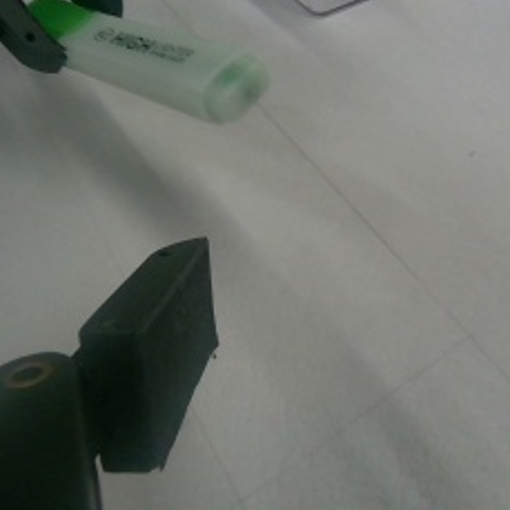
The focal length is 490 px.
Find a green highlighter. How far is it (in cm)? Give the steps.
Position in the image: (194, 74)
Endpoints: (134, 91), (154, 27)
Apparent span = sqrt((154 - 134)^2 + (91 - 27)^2) = 67 px
Real span: about 2.2 cm
Depth = focal length * real span / apparent span = 490 * 2.2 / 67 = 16.1 cm
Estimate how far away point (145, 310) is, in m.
0.07
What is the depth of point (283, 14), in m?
0.28
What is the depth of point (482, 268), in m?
0.19
